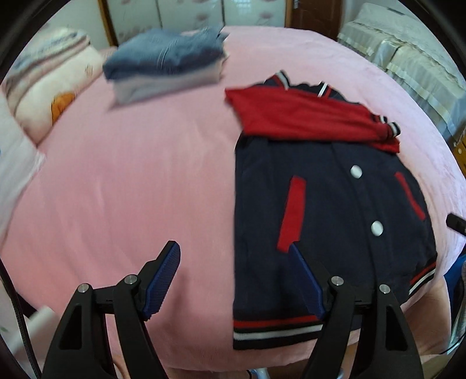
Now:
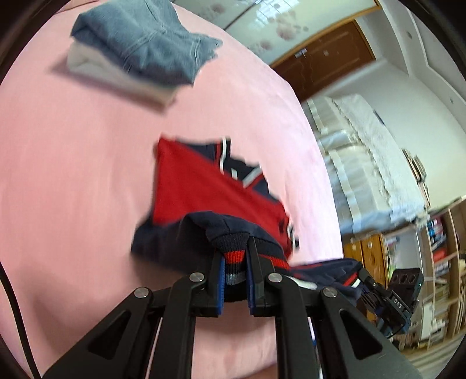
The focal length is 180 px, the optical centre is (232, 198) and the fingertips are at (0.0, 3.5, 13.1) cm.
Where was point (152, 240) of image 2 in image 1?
[250, 153]
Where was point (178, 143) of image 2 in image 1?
[242, 89]
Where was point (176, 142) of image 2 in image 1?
[240, 89]
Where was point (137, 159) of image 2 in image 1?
[215, 111]
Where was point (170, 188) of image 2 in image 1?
[251, 114]
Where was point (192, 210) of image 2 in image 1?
[280, 122]
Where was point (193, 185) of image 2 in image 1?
[271, 106]
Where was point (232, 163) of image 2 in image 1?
[298, 87]
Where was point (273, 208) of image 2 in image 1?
[357, 108]
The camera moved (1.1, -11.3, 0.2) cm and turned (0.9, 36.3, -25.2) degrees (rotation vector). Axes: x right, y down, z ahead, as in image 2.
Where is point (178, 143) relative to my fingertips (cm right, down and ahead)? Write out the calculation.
Match in image 1: (242, 89)
Lens distortion: too large to triangulate
Depth ≈ 25.3 cm
Right of the camera ≈ -8.0 cm
Down from the camera ≈ -8.2 cm
From the fingertips = (right, down, depth) - fingertips = (-8.0, -8.2, 25.3) - (0.0, 3.5, 13.1) = (-8.0, -11.7, 12.2) cm
Between the fingers? no
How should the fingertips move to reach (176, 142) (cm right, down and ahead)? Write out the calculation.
Match in image 1: (240, 89)
Lens distortion: too large to triangulate
Depth ≈ 25.1 cm
Right of the camera ≈ -8.3 cm
Down from the camera ≈ -8.3 cm
From the fingertips = (right, down, depth) - fingertips = (-8.3, -8.3, 25.1) - (0.0, 3.5, 13.1) = (-8.3, -11.8, 12.0) cm
Between the fingers? no
